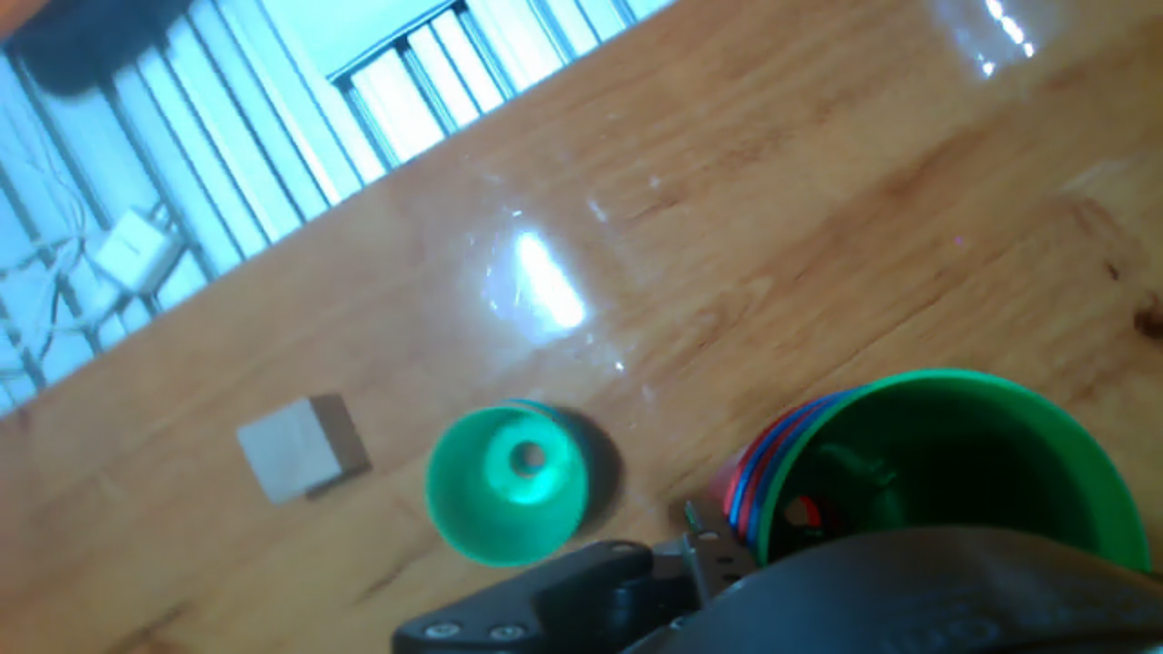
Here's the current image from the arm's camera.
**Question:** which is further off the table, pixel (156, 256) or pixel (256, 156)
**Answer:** pixel (156, 256)

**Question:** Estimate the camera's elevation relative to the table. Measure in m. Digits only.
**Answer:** 0.528

